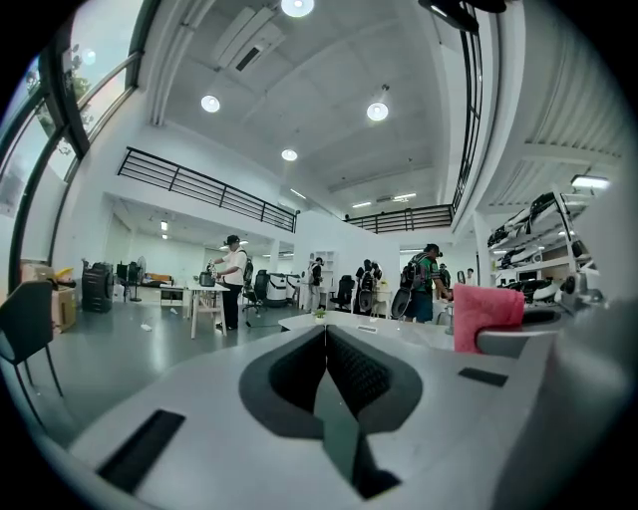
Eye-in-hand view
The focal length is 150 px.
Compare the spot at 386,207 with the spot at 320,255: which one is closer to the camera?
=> The spot at 320,255.
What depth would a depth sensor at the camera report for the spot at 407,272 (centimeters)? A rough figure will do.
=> Approx. 219 cm.
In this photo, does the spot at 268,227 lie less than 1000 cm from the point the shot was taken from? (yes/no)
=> Yes.
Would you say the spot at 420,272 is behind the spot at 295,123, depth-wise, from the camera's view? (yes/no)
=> No.
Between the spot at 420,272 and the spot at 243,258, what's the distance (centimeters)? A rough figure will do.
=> Approx. 287 cm.
